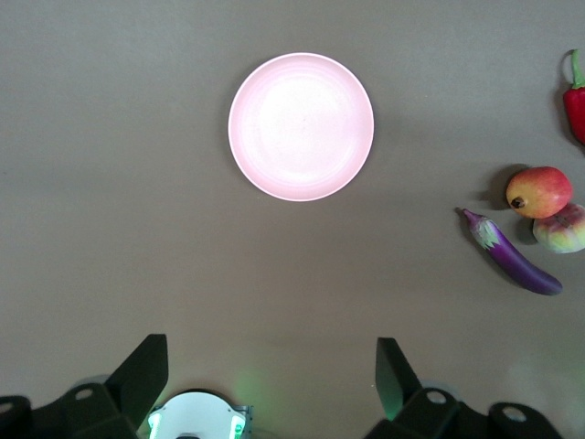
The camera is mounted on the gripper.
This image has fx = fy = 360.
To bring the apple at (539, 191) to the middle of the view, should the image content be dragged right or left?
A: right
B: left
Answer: B
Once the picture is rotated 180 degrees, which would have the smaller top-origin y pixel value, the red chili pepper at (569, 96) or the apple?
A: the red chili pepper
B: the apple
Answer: B
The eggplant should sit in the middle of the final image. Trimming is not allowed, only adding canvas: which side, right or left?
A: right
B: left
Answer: A
